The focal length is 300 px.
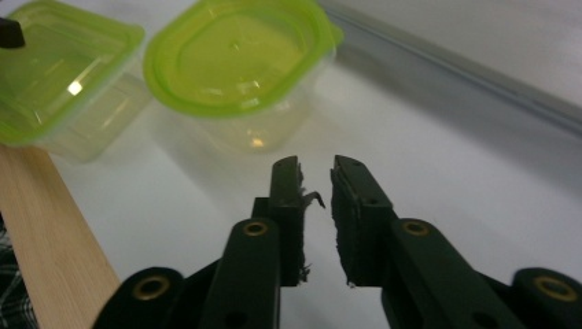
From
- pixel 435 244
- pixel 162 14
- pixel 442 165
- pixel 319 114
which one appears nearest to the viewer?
pixel 435 244

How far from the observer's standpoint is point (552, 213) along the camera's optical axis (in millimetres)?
155

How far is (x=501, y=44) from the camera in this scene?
0.632 ft

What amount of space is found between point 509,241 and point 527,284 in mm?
120

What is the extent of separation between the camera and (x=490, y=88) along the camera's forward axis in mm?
193

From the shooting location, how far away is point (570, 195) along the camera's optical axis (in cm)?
15.8

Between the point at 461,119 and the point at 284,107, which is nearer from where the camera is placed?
the point at 461,119

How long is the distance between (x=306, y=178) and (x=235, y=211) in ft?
0.160

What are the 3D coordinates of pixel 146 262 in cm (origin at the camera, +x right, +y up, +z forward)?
(-8.7, -6.0, 17.9)

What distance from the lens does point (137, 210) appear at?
7.83 inches

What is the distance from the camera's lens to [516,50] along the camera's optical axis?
189 millimetres

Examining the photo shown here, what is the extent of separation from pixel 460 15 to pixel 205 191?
0.217 metres

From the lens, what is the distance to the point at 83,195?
0.212 meters

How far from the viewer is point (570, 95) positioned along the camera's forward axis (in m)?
0.167

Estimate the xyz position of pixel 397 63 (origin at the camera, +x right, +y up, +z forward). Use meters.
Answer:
(0.079, 0.075, 0.221)

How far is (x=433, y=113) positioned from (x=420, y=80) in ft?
0.096

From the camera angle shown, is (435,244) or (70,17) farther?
(70,17)

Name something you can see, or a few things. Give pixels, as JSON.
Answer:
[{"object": "rounded container", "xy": [236, 58]}]
